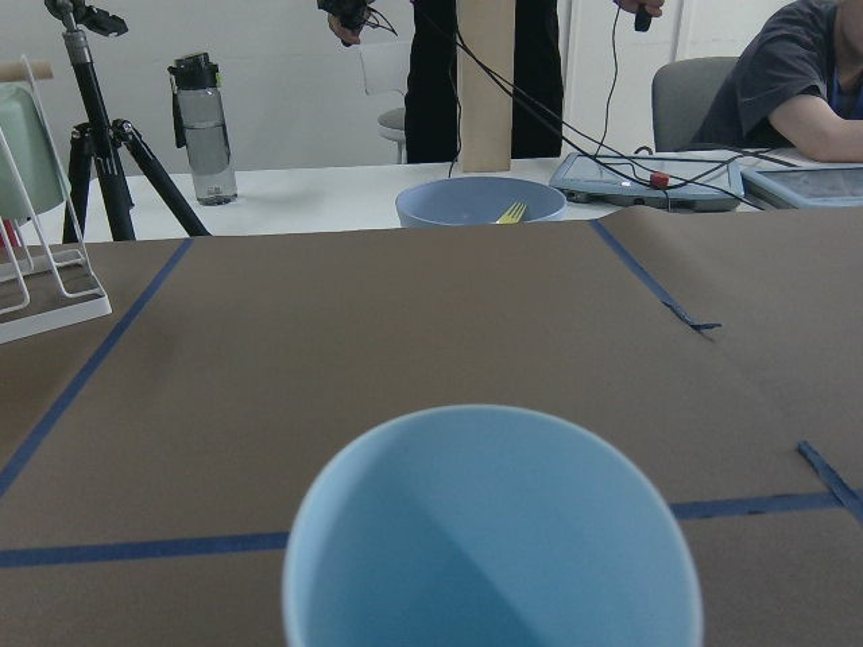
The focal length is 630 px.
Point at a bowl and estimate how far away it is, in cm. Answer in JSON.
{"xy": [475, 198], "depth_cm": 79.9}
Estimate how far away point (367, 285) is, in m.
0.509
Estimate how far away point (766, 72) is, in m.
1.268
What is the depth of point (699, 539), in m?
0.271
